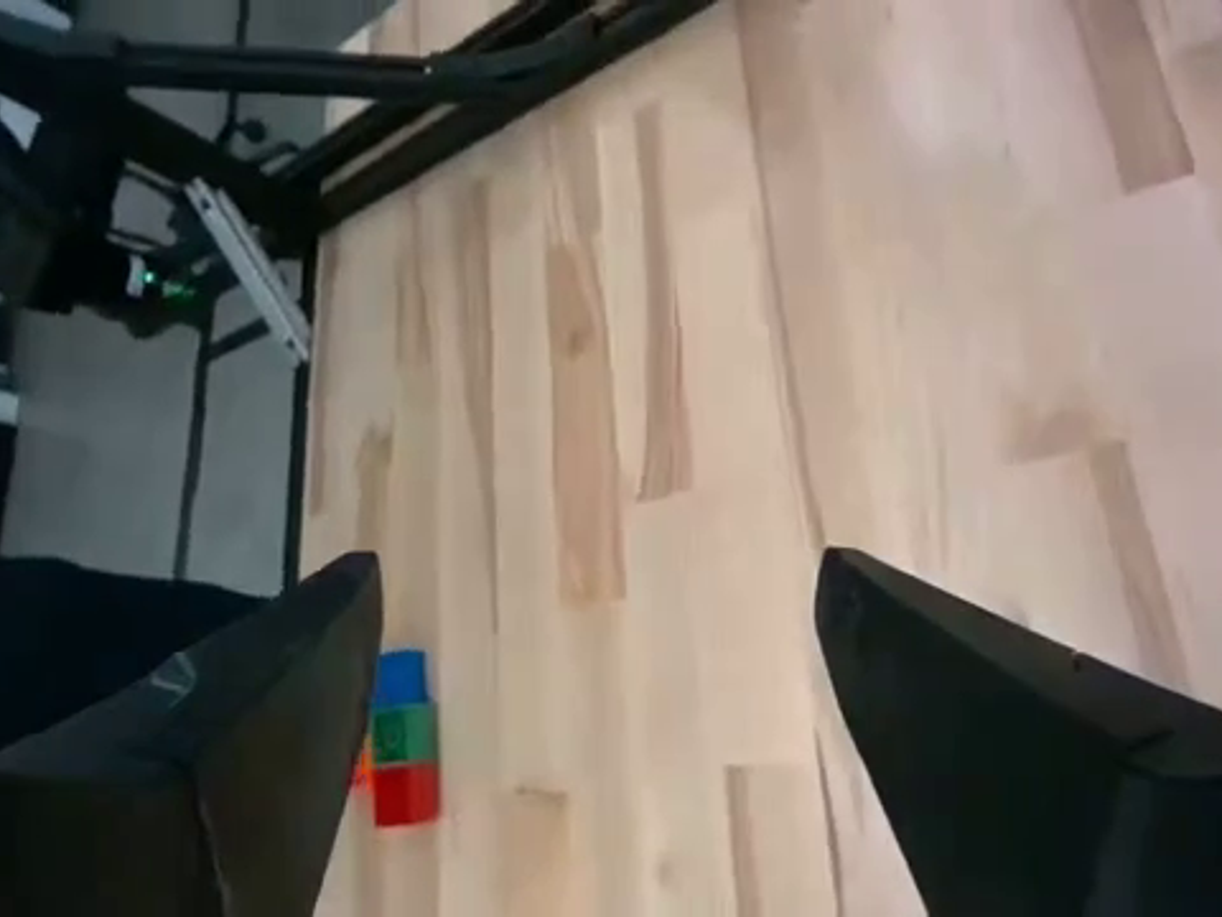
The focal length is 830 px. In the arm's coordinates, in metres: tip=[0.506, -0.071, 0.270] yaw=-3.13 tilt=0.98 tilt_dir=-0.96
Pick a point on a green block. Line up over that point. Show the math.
Green block: pixel (400, 724)
Where the gripper would land: (1042, 720)
Gap right in the image ≈ -0.317 m
Gap up in the image ≈ 0.013 m
Image right, in the arm's axes = (cos(yaw), sin(yaw)) = (cos(-3.13), sin(-3.13)) = (-1.000, -0.012)
Image up, in the arm's axes = (-sin(yaw), cos(yaw)) = (0.012, -1.000)
Move = gap right · image right + gap up · image up = -0.317 · (-1.000, -0.012) + 0.013 · (0.012, -1.000) = (0.317, -0.009) m
Goal = tip + move = (0.506, -0.071) + (0.317, -0.009) = (0.823, -0.080) m
Length of the move = √(0.317² + (-0.009)²) = 0.317 m
Already lined up (within 0.02 m)? 0.317 ≥ 0.02, so no
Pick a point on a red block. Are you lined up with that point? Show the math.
Red block: pixel (406, 785)
Where the gripper would land: (1042, 720)
Gap right in the image ≈ -0.312 m
Gap up in the image ≈ -0.019 m
Image right, in the arm's axes = (cos(yaw), sin(yaw)) = (cos(-3.13), sin(-3.13)) = (-1.000, -0.012)
Image up, in the arm's axes = (-sin(yaw), cos(yaw)) = (0.012, -1.000)
Move = gap right · image right + gap up · image up = -0.312 · (-1.000, -0.012) + (-0.019) · (0.012, -1.000) = (0.312, 0.023) m
Goal = tip + move = (0.506, -0.071) + (0.312, 0.023) = (0.818, -0.048) m
Length of the move = √(0.312² + 0.023²) = 0.313 m
Lined up (within 0.02 m)? 0.313 ≥ 0.02, so no
